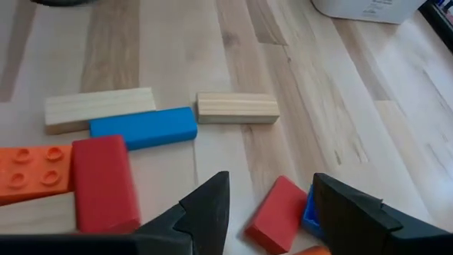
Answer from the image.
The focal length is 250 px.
Would the blue square block located at [150, 129] survive a crop that discards everything to the left of the gripper? Answer: No
If we keep only the pixel columns to the right of the orange block located at [34, 166]'s center, is the red block located at [106, 203]'s center kept? Answer: Yes
Sliding the orange block located at [34, 166] toward the red block located at [106, 203]? Push it left or right, as the camera sees it? Answer: Right
